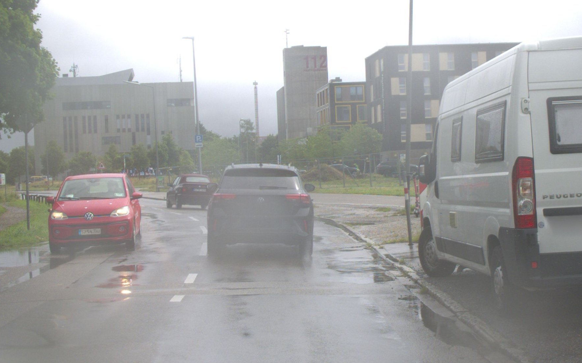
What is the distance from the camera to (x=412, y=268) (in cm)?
1726

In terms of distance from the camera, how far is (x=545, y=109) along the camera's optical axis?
944 cm

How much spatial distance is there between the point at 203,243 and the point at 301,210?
1.62 meters

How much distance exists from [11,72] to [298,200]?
22.5 meters

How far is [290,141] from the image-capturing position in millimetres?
17919

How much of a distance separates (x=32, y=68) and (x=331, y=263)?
1913 cm

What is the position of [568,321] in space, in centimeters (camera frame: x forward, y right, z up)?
(1003, 247, -124)

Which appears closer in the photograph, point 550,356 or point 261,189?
point 550,356

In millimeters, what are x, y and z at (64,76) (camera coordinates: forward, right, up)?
(35805, -7215, 3321)

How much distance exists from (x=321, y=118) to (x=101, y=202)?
6.06 meters

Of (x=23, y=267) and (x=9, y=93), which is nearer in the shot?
(x=23, y=267)

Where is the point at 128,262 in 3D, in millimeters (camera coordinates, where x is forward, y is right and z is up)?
(21571, -3114, -1542)

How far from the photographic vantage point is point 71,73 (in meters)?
36.2

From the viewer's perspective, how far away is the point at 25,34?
111ft

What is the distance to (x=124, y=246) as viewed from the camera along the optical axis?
21655 millimetres

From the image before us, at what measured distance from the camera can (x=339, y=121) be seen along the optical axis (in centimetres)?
1754

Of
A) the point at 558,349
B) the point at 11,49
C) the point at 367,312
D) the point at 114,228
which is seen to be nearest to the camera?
the point at 558,349

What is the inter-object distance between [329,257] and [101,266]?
3.56 m

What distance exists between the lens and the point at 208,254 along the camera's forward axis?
18145 mm

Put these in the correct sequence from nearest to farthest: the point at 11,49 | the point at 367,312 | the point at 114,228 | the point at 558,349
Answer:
the point at 558,349 → the point at 367,312 → the point at 114,228 → the point at 11,49

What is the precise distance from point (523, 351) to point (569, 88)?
90.3 inches

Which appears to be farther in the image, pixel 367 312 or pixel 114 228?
pixel 114 228

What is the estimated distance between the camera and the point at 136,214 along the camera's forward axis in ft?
71.3
